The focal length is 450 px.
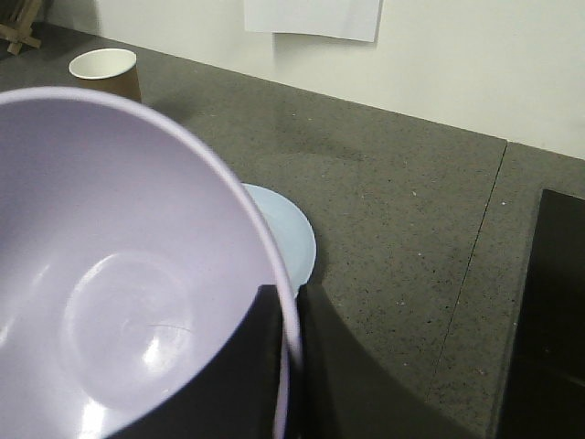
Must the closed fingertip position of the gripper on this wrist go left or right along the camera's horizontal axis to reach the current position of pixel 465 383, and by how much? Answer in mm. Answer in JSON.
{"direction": "right", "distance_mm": 162}

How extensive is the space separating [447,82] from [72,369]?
68.3 cm

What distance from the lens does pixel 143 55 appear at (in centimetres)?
96.9

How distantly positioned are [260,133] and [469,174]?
327 millimetres

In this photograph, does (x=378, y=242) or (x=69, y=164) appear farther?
(x=378, y=242)

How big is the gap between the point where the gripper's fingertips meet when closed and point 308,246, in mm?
402

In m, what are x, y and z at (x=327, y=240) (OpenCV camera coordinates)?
(0.046, 0.045, 0.560)

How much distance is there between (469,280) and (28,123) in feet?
1.597

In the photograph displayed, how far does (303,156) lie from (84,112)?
576 millimetres

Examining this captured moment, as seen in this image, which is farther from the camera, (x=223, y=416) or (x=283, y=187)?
(x=283, y=187)

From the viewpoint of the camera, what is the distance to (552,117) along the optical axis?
0.672 metres

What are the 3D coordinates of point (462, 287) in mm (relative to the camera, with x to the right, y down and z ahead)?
(192, 93, 506)

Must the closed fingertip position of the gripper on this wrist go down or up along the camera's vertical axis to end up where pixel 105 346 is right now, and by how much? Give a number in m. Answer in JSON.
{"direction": "down", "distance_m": 0.021}

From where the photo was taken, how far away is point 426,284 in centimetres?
50.8

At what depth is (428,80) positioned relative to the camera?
0.724 m

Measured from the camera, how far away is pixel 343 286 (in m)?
0.506

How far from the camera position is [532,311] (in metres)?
0.479

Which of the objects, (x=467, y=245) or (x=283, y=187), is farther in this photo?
(x=283, y=187)

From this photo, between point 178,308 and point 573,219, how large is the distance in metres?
0.587

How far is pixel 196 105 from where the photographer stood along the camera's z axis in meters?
0.812

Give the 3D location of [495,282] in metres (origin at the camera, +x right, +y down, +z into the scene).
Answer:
(0.231, 0.088, 0.512)

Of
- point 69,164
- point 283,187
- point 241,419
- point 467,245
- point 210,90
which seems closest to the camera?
point 241,419

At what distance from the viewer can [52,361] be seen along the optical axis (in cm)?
16.3

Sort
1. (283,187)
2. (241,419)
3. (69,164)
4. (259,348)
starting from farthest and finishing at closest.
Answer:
(283,187) → (69,164) → (259,348) → (241,419)

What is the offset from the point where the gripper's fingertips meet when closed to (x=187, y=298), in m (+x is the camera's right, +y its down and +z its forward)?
(-0.037, 0.004, 0.042)

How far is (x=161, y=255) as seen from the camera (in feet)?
0.536
